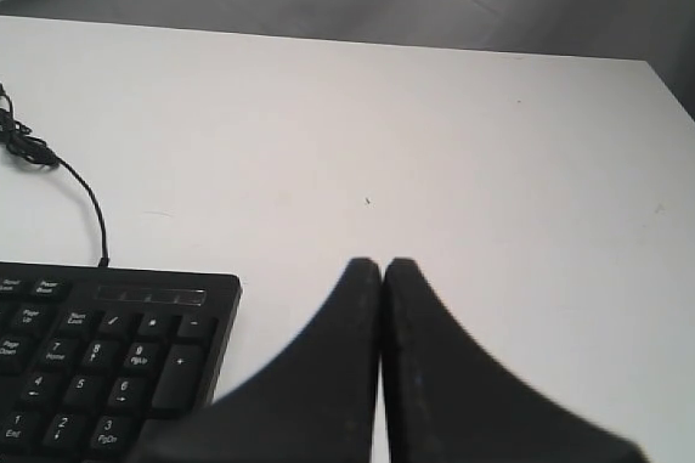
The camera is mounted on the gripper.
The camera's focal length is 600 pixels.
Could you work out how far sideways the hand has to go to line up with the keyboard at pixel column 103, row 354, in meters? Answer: 0.129 to the left
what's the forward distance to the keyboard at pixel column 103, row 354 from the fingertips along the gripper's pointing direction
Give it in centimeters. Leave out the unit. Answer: 13.8
